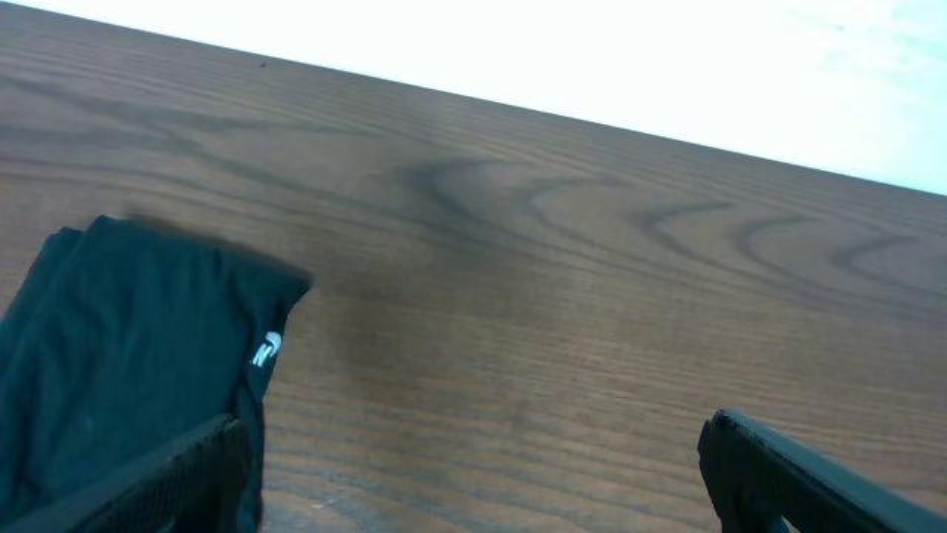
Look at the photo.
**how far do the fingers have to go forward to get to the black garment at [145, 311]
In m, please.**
around 0.180 metres

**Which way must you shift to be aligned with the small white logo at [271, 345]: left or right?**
left

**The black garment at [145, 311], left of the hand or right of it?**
left

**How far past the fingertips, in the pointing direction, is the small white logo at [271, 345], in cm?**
around 18.0 centimetres

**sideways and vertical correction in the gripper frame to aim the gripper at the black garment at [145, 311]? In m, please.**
0.205 metres left, 0.081 metres down

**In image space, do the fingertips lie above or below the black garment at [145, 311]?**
below

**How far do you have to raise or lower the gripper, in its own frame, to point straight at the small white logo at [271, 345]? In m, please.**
0.106 metres down

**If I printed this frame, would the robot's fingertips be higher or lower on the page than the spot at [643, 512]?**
higher

